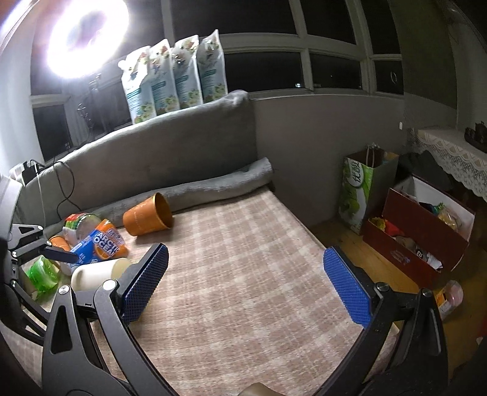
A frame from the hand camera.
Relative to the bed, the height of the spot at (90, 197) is 8.5 cm.
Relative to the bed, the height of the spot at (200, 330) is 0.0 cm.
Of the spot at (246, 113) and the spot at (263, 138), the spot at (246, 113) is higher.
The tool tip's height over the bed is 10.7 cm.
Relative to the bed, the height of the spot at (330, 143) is 4.1 cm.
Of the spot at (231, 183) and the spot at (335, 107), the spot at (231, 183) is lower.
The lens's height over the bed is 20.3 cm.
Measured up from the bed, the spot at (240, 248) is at 0.0 cm.
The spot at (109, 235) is 5.0 cm above the bed.
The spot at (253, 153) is 6.3 cm above the bed.
